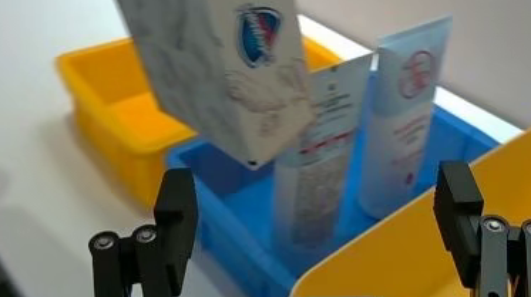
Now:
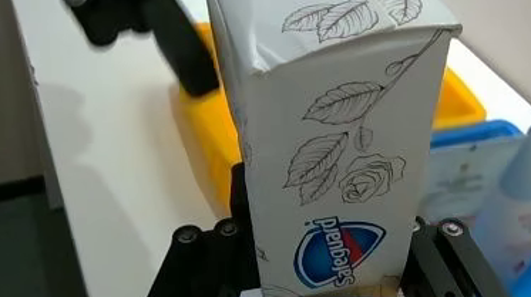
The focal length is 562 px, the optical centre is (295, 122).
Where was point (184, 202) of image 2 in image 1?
[105, 212]
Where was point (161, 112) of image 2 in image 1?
[63, 142]
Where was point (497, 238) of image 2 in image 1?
[384, 156]
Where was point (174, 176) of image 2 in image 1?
[93, 192]
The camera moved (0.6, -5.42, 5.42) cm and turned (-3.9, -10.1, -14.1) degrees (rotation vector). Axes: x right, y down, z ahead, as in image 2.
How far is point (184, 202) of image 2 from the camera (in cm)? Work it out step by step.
Same point in image 1: (105, 212)
Lens distortion: small
Corrected for the turn = (105, 212) rotated by (3.9, 10.1, 14.1) degrees = (200, 136)
Shift in y = 136 − 202 = -66 px
Pixels from centre = 136 − 122 = 14 px
Depth = (focal length × move down − pixels from centre × move ahead) ÷ shift = (562 × (-5.42) − 14 × 5.42) ÷ (-66) = (-3046.04 − 75.88) ÷ (-66) = -3121.92 ÷ (-66) = 47.3 cm
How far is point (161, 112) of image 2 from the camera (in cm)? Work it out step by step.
Same point in image 1: (63, 142)
Lens distortion: small
Corrected for the turn = (63, 142) rotated by (3.9, 10.1, 14.1) degrees = (177, 61)
Shift in y = 61 − 112 = -51 px
Pixels from centre = 61 − 122 = -61 px
Depth = (focal length × move down − pixels from centre × move ahead) ÷ shift = (562 × (-5.42) − (-61) × 5.42) ÷ (-51) = (-3046.04 − (-330.62)) ÷ (-51) = -2715.42 ÷ (-51) = 53.2 cm
